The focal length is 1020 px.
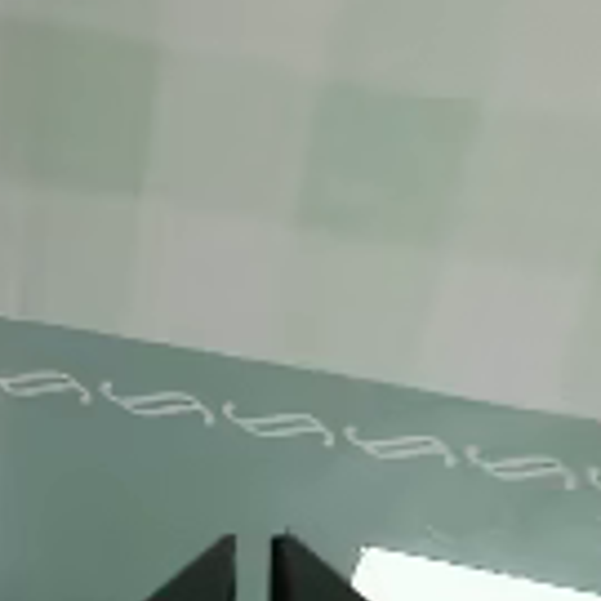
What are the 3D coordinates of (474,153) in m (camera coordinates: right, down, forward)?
(0.044, -0.037, 0.263)

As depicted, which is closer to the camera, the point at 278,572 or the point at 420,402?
the point at 278,572

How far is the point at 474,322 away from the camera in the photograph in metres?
0.28

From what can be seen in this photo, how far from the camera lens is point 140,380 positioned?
11.48 inches

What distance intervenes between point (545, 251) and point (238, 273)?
81 millimetres

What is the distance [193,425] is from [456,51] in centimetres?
12.6

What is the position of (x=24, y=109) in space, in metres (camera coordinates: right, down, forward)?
(-0.070, -0.049, 0.259)

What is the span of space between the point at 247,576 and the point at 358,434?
0.06 metres

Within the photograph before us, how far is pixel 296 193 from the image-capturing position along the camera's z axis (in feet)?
0.88

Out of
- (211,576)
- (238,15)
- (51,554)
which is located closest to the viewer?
(211,576)

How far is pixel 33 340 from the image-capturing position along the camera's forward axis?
287mm

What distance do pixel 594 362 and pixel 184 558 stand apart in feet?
0.45

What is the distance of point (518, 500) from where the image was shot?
30.6 centimetres

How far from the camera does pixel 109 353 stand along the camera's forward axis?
28.8 cm

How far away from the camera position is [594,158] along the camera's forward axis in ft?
0.87

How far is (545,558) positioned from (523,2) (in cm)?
16.4

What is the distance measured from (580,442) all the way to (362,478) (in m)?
0.06

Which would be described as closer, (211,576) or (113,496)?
(211,576)

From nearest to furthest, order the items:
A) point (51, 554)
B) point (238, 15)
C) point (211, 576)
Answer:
point (211, 576), point (238, 15), point (51, 554)

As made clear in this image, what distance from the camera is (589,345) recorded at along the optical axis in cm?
28.5

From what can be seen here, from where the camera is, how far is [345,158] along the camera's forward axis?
264 mm

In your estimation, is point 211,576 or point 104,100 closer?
point 211,576

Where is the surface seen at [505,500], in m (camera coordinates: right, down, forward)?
(0.061, 0.060, 0.306)
